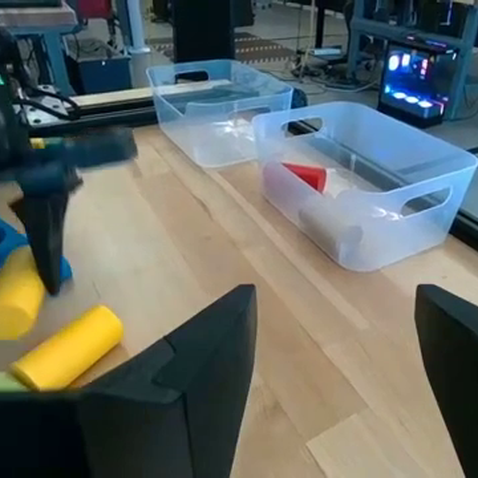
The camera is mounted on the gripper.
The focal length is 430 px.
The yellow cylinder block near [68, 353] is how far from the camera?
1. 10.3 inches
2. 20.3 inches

1

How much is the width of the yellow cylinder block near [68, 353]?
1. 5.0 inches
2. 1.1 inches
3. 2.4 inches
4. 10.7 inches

2

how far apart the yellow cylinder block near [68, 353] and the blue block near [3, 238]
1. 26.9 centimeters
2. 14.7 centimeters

2

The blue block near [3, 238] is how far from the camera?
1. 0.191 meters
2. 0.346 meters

2

